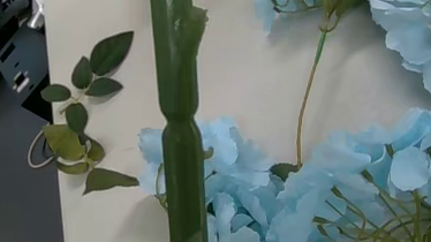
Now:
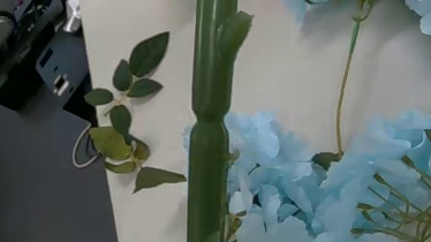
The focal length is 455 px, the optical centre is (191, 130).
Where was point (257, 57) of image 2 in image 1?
[221, 62]
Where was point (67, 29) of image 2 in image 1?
[31, 25]
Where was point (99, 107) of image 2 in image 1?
[55, 104]
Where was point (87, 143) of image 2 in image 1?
[43, 143]
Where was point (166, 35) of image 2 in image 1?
[130, 34]
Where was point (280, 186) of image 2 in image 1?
[236, 194]
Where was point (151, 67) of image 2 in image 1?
[112, 66]
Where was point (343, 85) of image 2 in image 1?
[307, 96]
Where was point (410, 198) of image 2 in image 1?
[367, 214]
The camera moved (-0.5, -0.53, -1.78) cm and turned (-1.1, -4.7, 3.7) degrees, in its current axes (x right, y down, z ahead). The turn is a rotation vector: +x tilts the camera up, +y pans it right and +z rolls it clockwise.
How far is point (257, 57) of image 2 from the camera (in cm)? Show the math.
Match in image 1: (221, 62)
Lens distortion: small
With the camera's turn undone = (221, 62) rotated by (1.1, 4.7, -3.7) degrees = (254, 49)
Shift in y = 49 - 57 = -8 px, too small to triangulate
Depth by eye ≈ 50.4 cm
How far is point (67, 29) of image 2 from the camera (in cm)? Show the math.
Match in image 1: (31, 25)
Lens distortion: small
With the camera's turn undone = (31, 25) rotated by (1.1, 4.7, -3.7) degrees = (65, 28)
Shift in x = 65 - 67 = -2 px, too small to triangulate
Depth by eye ≈ 217.7 cm
